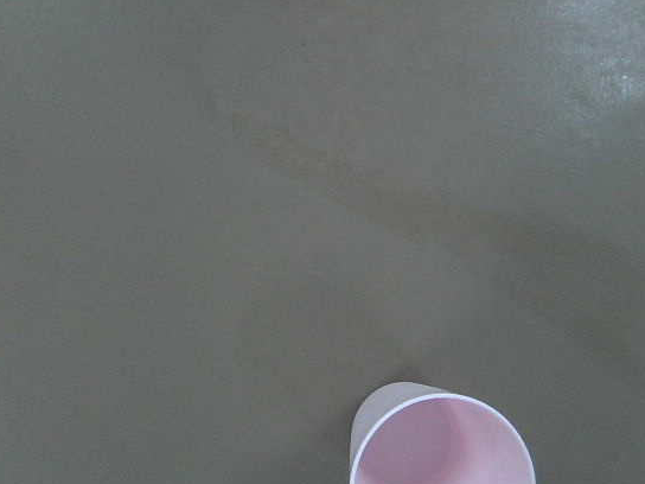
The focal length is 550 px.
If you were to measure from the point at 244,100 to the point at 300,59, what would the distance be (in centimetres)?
4.0

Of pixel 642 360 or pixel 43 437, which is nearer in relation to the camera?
pixel 43 437

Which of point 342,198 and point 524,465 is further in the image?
point 342,198

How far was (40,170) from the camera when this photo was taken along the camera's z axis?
0.302m

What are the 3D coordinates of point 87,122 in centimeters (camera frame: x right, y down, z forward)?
(-13.0, -6.6, 30.5)

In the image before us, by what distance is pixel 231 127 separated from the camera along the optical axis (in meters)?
0.310

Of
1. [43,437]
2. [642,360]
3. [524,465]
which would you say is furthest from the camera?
[642,360]

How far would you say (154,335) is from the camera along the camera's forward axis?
11.77 inches

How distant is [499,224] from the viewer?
315mm

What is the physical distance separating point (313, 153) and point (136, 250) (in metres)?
0.111

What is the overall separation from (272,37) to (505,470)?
258 mm

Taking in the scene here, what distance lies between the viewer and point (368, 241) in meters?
0.310

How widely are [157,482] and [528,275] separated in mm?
232

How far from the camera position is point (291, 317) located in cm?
30.4

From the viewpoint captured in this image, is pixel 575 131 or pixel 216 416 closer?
pixel 216 416

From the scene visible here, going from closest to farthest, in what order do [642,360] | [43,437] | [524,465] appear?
[524,465] → [43,437] → [642,360]

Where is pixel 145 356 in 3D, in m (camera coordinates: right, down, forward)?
(-0.095, 0.061, 0.298)

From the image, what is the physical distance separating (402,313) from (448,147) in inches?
3.90

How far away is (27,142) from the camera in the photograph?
0.993ft

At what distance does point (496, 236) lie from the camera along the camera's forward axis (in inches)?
12.39

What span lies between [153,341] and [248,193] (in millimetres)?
95

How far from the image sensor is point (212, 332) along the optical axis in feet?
0.987

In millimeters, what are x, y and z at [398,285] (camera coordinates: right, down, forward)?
(43, 24, 309)
